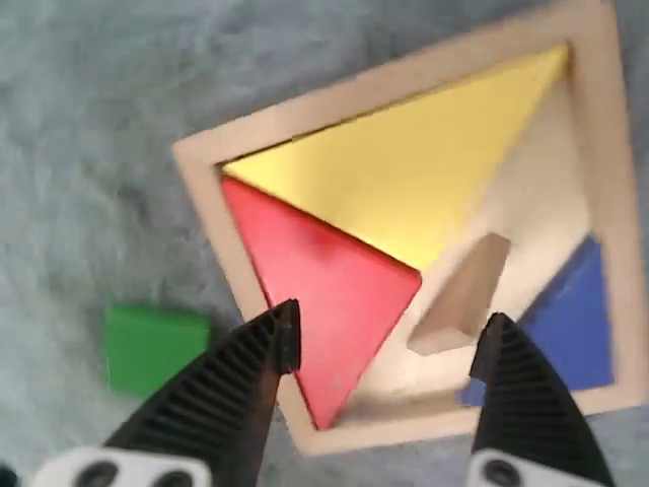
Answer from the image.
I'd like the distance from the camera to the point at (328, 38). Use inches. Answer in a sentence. From where the picture was taken, the point at (328, 38) is about 5.3 inches away.
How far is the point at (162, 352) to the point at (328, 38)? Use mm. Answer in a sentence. As the crow flies, the point at (162, 352) to the point at (328, 38) is 129 millimetres.
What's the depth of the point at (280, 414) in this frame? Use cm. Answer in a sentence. The point at (280, 414) sits 18.8 centimetres from the camera.
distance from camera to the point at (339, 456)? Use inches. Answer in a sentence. The estimated depth of the point at (339, 456) from the camera is 7.5 inches.
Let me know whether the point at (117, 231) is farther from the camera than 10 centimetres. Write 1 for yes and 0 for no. 1
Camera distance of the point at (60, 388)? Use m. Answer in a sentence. The point at (60, 388) appears at a camera distance of 0.208 metres.
